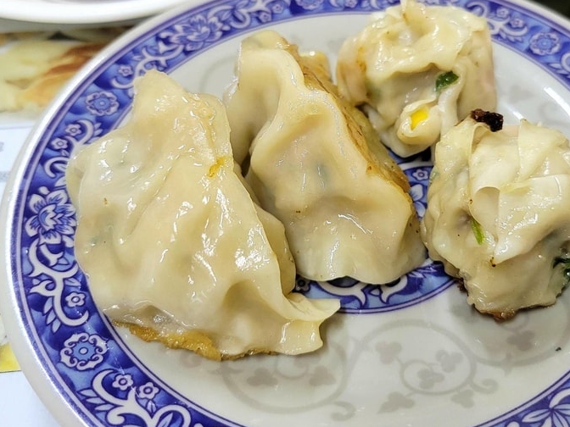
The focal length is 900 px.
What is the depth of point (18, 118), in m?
0.335
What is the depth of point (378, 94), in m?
0.318
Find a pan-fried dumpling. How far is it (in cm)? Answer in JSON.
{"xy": [186, 234], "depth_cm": 25.8}
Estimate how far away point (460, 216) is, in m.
0.273
